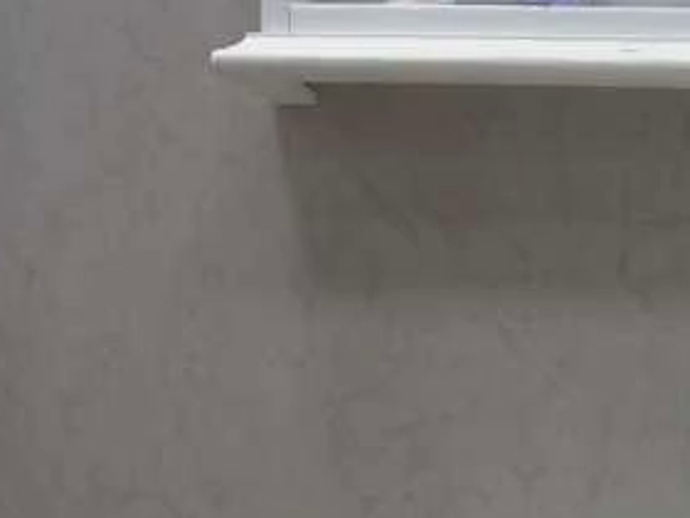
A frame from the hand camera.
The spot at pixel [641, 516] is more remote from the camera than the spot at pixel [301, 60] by 9.0 centimetres.
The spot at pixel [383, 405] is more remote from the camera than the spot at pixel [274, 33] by 9.2 centimetres.
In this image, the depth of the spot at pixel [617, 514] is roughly 61.5 centimetres.
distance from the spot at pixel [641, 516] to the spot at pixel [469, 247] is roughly 21.1 centimetres
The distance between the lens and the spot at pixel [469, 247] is 63.2 centimetres.
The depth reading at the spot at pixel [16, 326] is 69.5 centimetres.
